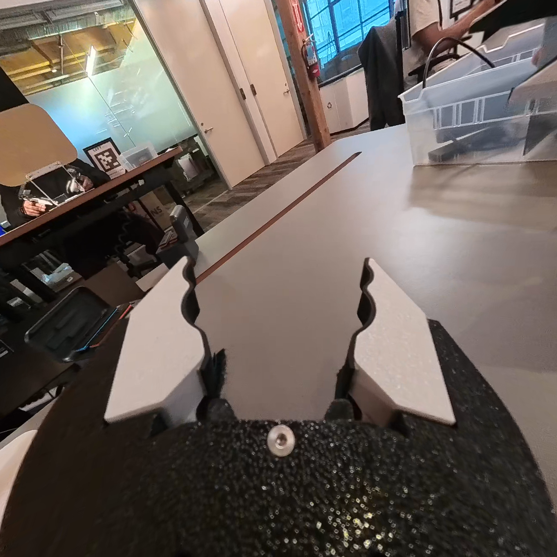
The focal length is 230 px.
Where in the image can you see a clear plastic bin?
(470,120)

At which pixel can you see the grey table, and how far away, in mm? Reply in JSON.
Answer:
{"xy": [407, 241], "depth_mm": 248}

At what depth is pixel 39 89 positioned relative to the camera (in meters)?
2.487

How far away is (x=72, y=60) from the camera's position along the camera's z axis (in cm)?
260.4

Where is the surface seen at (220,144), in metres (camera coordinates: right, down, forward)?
(-0.941, -2.176, 3.799)

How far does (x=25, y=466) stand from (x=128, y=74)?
4256mm

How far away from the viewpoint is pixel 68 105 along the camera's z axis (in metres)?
2.619

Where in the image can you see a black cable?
[428, 64]

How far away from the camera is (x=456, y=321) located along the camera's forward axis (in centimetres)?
16.5

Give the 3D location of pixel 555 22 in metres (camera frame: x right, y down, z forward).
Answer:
(0.167, -0.155, 0.141)

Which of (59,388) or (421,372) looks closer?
(421,372)

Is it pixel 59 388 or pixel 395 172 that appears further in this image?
pixel 395 172

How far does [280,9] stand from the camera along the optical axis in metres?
2.666

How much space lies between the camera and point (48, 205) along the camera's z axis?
1231mm

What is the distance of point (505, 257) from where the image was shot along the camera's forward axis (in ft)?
0.620

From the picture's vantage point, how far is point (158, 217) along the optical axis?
3569 millimetres

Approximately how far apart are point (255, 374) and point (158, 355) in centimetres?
13.6

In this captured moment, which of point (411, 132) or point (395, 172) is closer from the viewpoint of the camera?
point (411, 132)

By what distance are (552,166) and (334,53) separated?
19.318ft

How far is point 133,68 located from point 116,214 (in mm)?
2893
